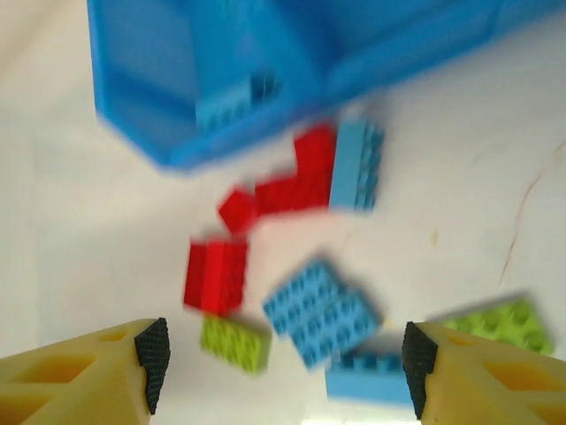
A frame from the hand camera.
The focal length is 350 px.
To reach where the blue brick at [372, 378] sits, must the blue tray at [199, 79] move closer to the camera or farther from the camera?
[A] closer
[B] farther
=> A
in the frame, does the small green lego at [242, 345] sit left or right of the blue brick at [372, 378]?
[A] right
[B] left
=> B
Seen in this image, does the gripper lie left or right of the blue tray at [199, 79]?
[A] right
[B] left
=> A
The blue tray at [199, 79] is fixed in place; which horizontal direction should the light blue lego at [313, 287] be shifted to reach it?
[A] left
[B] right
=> A
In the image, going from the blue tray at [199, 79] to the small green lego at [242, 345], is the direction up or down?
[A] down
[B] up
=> A
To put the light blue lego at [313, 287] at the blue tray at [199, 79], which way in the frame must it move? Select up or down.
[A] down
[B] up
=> B
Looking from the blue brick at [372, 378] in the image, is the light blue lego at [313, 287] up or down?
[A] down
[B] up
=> B
